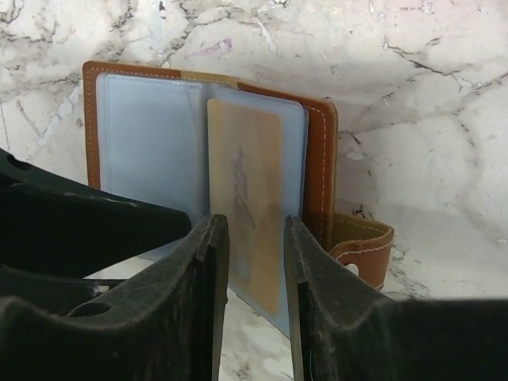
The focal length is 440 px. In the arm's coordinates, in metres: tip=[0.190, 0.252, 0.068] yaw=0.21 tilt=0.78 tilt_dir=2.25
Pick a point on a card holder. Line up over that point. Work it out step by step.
Card holder: at (354, 239)
Going straight down, the gripper lands at: (278, 210)
Error right in the image ≈ 0.030 m
Error up in the image ≈ -0.006 m
Image right, in the arm's axes = (cos(yaw), sin(yaw)) = (cos(0.21), sin(0.21)) = (0.978, 0.208)
Image up, in the arm's axes = (-sin(yaw), cos(yaw)) = (-0.208, 0.978)
Move = error right * image right + error up * image up = 0.030 * (0.978, 0.208) + (-0.006) * (-0.208, 0.978) = (0.031, 0.000) m
New position = tip + move = (0.190, 0.252) + (0.031, 0.000) = (0.221, 0.252) m
Length of the move = sqrt(0.031^2 + 0.000^2) = 0.031 m
Lined up already (within 0.02 m)? 0.031 >= 0.02, so no
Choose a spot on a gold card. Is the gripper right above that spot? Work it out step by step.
Gold card: at (244, 129)
Going straight down, the gripper lands at: (278, 210)
Error right in the image ≈ -0.014 m
Error up in the image ≈ 0.031 m
Image right, in the arm's axes = (cos(yaw), sin(yaw)) = (cos(0.21), sin(0.21)) = (0.978, 0.208)
Image up, in the arm's axes = (-sin(yaw), cos(yaw)) = (-0.208, 0.978)
Move = error right * image right + error up * image up = -0.014 * (0.978, 0.208) + 0.031 * (-0.208, 0.978) = (-0.020, 0.027) m
New position = tip + move = (0.190, 0.252) + (-0.020, 0.027) = (0.170, 0.279) m
Length of the move = sqrt((-0.020)^2 + 0.027^2) = 0.034 m
Lined up (within 0.02 m)? 0.034 >= 0.02, so no
